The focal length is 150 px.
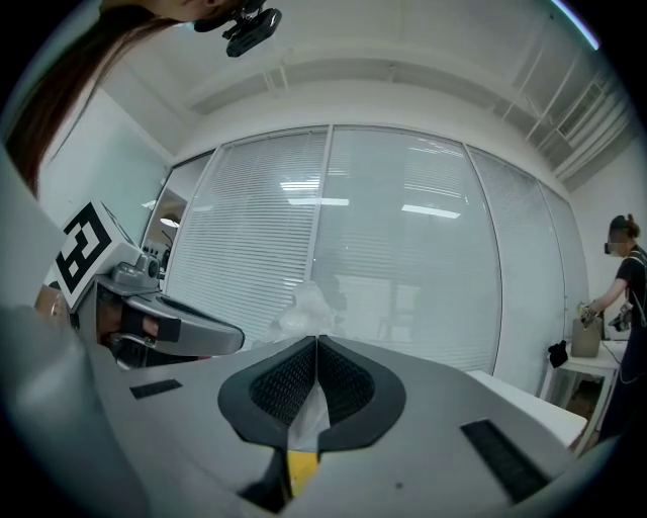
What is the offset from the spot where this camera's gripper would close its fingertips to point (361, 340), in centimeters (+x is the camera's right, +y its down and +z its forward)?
(17.0, 29.9, 49.4)

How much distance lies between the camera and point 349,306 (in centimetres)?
64.6

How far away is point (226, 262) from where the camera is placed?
0.775 m

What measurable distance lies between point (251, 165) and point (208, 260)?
2.366ft

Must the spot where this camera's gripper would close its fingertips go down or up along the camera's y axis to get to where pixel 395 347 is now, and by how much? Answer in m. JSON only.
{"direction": "down", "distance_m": 0.332}

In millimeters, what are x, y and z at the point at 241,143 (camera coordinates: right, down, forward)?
(-710, -996, 1036)

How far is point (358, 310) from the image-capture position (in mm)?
636

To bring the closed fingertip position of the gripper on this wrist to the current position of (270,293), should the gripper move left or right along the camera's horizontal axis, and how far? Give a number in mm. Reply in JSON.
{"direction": "left", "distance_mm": 248}

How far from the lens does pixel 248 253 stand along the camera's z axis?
2.528ft

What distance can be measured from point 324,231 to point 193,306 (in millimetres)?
891

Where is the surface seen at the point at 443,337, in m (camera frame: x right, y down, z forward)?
(0.543, 0.357, 0.542)

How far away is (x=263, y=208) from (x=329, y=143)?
24.70 inches

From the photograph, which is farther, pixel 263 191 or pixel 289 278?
pixel 263 191

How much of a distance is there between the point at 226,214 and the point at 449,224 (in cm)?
129.2

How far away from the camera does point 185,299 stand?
748mm

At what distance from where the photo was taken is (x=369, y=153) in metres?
0.831

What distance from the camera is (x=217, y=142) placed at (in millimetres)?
1082

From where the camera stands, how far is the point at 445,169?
2.403 feet

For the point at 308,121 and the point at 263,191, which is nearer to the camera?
the point at 263,191

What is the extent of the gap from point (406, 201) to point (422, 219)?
0.395ft

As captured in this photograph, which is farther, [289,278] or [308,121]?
[308,121]

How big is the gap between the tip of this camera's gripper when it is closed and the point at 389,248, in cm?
66.1

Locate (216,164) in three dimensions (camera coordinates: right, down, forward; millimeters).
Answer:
(-906, -801, 1019)

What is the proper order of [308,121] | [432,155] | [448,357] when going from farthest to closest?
[308,121]
[432,155]
[448,357]

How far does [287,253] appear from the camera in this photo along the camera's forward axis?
2.432 ft

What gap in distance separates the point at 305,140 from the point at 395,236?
0.918 m

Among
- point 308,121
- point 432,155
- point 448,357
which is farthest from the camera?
point 308,121
